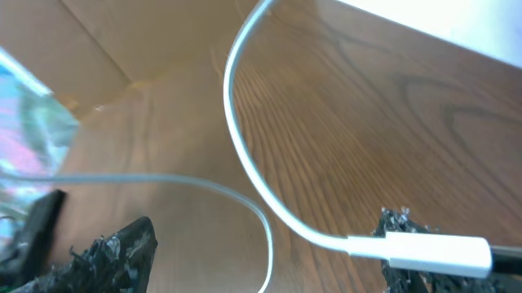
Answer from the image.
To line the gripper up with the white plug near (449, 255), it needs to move 47 mm to the right.
